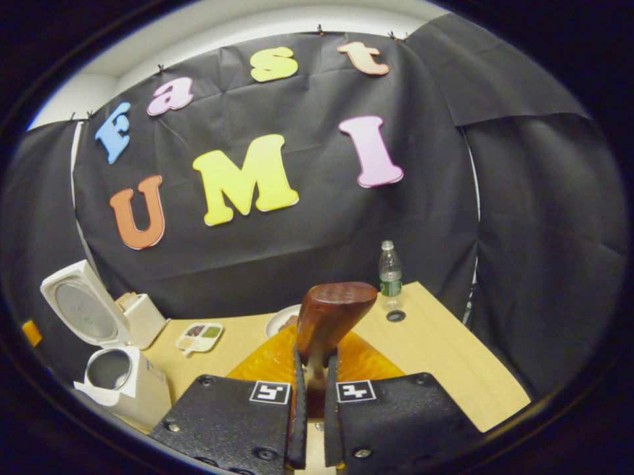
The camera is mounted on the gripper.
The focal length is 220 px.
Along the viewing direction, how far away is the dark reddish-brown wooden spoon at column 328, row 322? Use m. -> Looks like 0.078 m.
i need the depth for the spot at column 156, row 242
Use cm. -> It's roughly 66.9 cm from the lens.
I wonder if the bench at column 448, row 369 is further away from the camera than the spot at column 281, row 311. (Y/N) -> N
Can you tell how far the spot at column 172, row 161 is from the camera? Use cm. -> 63.7 cm.
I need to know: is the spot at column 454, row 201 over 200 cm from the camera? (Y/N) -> N
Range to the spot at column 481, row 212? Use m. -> It's 0.716 m away.
